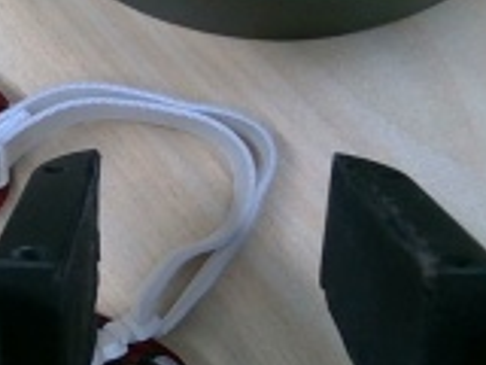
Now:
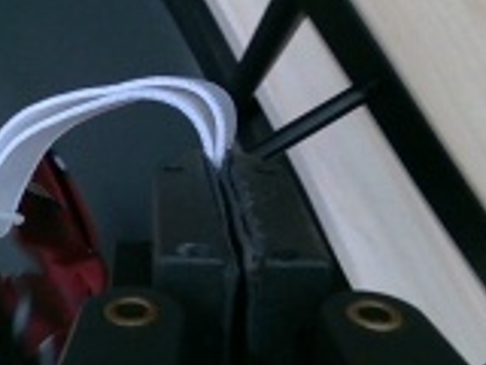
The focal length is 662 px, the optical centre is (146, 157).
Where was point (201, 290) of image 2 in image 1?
on the gripper
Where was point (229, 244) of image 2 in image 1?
on the gripper
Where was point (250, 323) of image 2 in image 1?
on the gripper
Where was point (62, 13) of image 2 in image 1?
out of view
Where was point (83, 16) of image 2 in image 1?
out of view
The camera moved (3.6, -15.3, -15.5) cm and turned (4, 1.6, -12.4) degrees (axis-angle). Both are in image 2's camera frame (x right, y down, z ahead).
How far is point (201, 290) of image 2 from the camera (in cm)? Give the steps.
In image 1: it moves with the camera, so can't triangulate
Estimated depth ~ 8.0 cm
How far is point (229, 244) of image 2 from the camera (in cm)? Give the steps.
In image 1: it moves with the camera, so can't triangulate
Estimated depth ~ 8.5 cm
